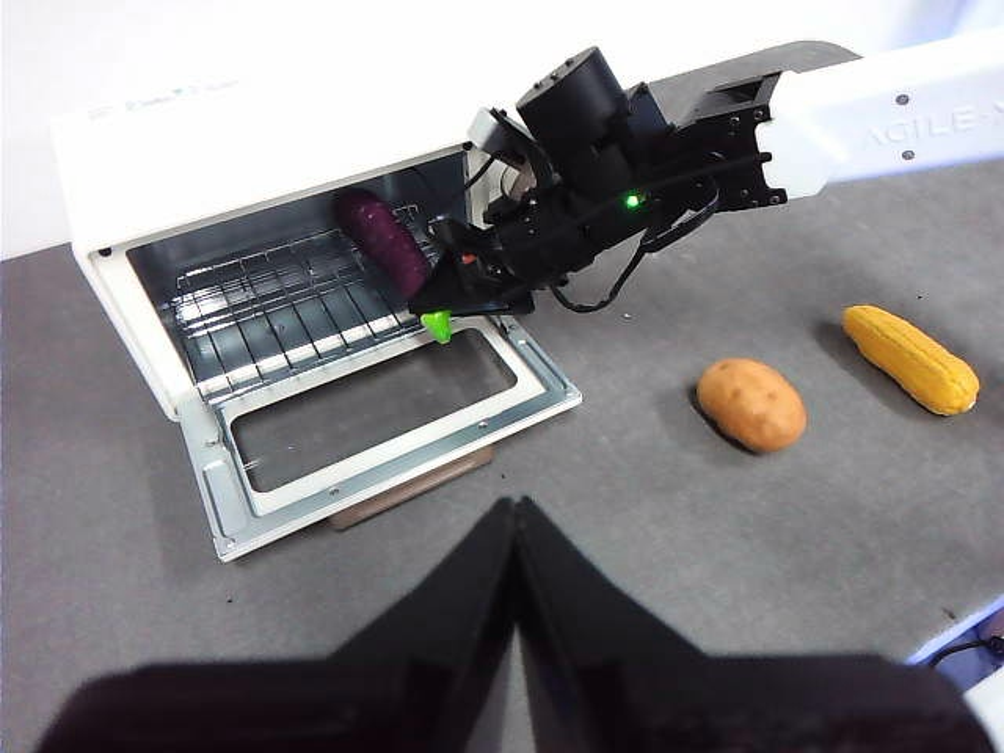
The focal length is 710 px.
1. What width must the gripper clear to close on the corn near <938, 380> in mm? Number only.
44
2. What width must the gripper clear to close on the potato near <744, 396> in mm? Number only.
63
3. What is the length of the potato near <744, 396> at its widest or tallest, whichever is longer in mm? Number only.
88
4. How far does the corn near <938, 380> extend at its longest in mm? Number only.
133
5. How far would I have to move to get from the potato near <744, 396> to the corn near <938, 380> in a straight line in mm? Number only.
172
6. Give me the range from the camera to the potato near <744, 396>. (Unit: mm) Number only.
558
